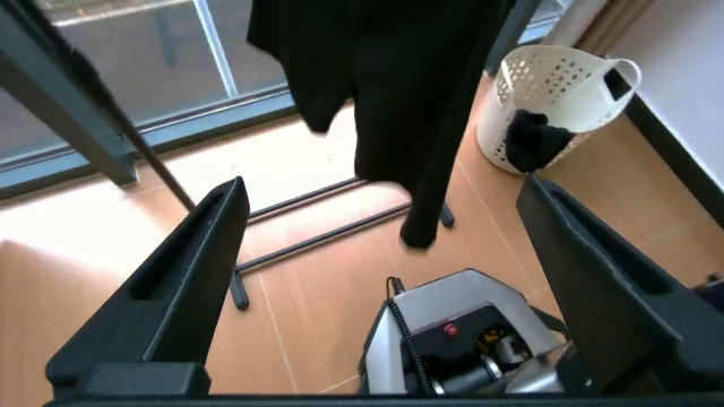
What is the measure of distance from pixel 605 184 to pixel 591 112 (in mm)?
305

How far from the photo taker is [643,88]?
1.511 metres

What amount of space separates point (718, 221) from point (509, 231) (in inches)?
32.20

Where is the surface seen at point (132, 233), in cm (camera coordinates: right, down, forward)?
(-73.9, 9.5, 120.1)

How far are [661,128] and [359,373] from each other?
151.1 cm

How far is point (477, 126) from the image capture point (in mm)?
1454

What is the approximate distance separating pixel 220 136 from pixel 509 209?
43.33 inches

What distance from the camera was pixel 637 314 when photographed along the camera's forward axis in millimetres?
121

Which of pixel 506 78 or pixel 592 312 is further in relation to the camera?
pixel 506 78

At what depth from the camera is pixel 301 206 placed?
4.223 feet

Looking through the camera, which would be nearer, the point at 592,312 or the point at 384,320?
the point at 592,312

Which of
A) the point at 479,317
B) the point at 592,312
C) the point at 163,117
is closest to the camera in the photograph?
the point at 592,312

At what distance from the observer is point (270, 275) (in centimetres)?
119.0

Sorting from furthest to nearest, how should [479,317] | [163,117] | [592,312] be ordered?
[163,117], [479,317], [592,312]

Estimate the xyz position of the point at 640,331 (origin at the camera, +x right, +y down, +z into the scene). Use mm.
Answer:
(92, 42, 119)

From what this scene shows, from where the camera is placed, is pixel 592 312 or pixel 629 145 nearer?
pixel 592 312

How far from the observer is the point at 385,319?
97.6 centimetres

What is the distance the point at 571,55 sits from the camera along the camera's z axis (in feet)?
4.160

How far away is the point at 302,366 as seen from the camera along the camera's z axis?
109.0cm

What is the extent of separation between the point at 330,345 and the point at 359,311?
13.3cm

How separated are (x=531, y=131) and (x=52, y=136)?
1.568 m

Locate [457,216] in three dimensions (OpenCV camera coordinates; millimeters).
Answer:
(354, 43, 1323)

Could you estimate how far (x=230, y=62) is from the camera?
1.233 meters
